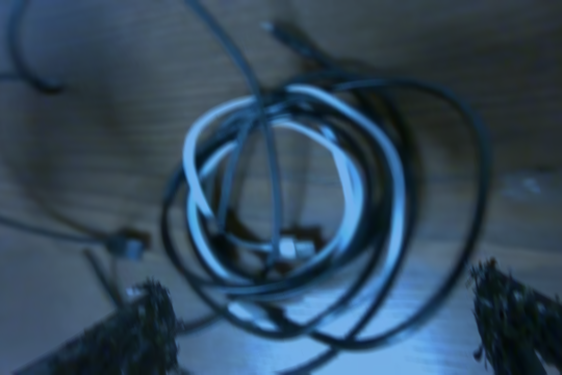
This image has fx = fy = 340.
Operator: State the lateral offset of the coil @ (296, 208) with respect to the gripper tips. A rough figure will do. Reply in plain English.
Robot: The lateral shift required before the jaws line up with the coil @ (296, 208) is 1cm left.
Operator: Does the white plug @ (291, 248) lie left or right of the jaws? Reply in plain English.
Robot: In the photo, the white plug @ (291, 248) is found to the left of the gripper.
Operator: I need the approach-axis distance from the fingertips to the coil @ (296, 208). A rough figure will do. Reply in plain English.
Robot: Ignoring sideways offset, the coil @ (296, 208) is ahead of the fingertips along the approach axis by 10cm.
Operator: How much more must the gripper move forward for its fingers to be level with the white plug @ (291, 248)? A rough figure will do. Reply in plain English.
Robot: The fingertips would draw level with the white plug @ (291, 248) after a forward move of 8cm.
